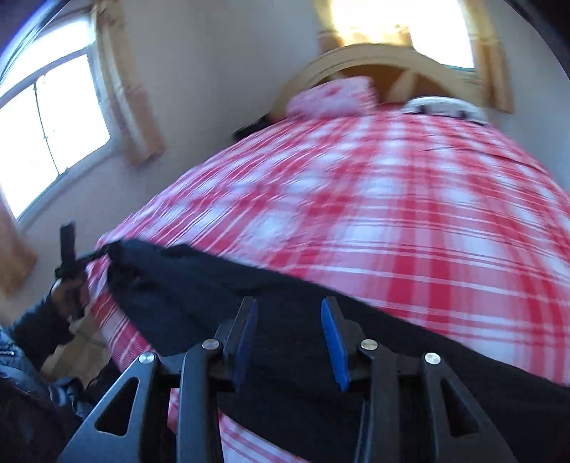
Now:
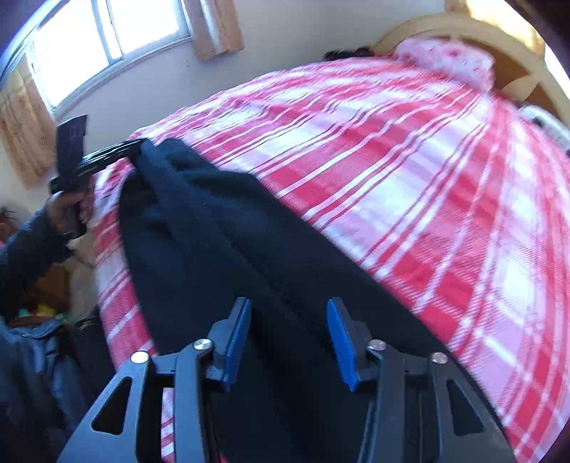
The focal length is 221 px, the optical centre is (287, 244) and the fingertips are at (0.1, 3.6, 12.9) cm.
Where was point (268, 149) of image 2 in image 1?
[197, 228]
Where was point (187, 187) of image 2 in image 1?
[161, 256]
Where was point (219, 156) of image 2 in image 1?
[168, 241]
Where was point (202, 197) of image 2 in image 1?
[173, 260]
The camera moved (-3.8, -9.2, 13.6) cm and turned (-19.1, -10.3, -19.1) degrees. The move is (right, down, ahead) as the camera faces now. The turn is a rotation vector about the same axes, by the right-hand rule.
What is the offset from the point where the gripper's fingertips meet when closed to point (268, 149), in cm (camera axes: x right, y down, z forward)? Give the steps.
Match in image 1: (197, 228)
Lens distortion: too large to triangulate
Estimated depth ~ 27.0 cm
Right of the camera ~ -2.4 cm
Down from the camera ~ -12.6 cm
From the fingertips = (right, down, depth) - fingertips = (-2.4, -12.6, 27.0) - (0.1, 3.6, 12.9) = (-2.5, -16.2, 14.1) cm
Would closing now pinch that exact spot? no
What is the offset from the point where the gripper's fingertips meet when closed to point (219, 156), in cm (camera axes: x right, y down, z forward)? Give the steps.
Match in image 1: (168, 241)
Lens distortion: too large to triangulate
Estimated depth ~ 28.1 cm
Right of the camera ~ -9.4 cm
Down from the camera ~ -12.4 cm
From the fingertips = (right, down, depth) - fingertips = (-9.4, -12.4, 28.1) - (0.1, 3.6, 12.9) = (-9.5, -16.0, 15.2) cm
Would closing now pinch that exact spot? no
